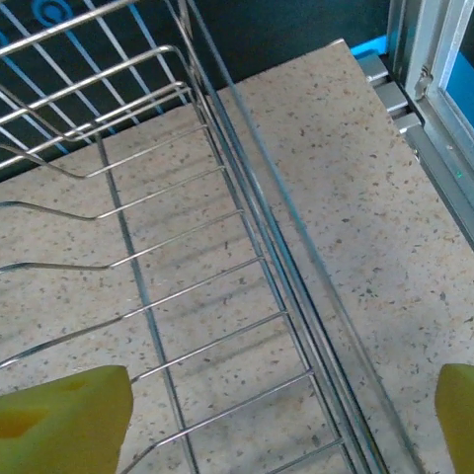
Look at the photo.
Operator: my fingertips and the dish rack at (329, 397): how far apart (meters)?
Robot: 0.109
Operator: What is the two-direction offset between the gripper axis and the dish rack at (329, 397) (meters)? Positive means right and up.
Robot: (0.024, -0.081)
